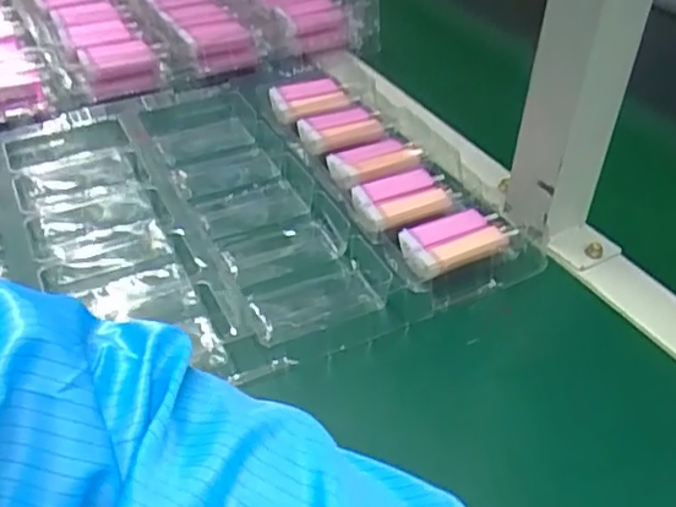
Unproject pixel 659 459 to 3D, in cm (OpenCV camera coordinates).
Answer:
(16.0, 10.2, 35.0)

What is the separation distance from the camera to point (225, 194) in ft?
1.661

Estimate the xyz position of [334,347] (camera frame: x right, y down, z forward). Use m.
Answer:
(-0.002, 0.053, 0.397)

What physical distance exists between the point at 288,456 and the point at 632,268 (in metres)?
0.301

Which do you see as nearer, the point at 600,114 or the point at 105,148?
the point at 600,114

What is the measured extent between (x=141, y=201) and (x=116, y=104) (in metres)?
0.119

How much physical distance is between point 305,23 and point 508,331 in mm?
419

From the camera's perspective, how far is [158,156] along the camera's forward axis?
1.809 feet

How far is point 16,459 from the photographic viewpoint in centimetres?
21.6

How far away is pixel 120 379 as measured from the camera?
266mm

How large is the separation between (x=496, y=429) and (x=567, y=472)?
0.040m

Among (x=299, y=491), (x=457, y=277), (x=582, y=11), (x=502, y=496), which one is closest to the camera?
(x=299, y=491)

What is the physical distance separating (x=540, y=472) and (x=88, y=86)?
0.479 metres

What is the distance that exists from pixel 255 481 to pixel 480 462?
15.6 cm

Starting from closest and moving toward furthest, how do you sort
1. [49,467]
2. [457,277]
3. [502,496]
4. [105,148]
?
[49,467] < [502,496] < [457,277] < [105,148]

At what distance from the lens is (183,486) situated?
22.9cm

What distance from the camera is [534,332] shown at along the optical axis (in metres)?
0.410

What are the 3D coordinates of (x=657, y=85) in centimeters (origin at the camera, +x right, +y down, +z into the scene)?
(23.3, -12.3, 51.5)

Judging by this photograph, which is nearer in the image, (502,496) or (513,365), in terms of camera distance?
(502,496)

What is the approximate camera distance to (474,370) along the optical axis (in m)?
0.393

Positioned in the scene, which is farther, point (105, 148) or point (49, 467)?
point (105, 148)

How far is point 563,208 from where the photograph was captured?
46.4 cm

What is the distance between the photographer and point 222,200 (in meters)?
0.506
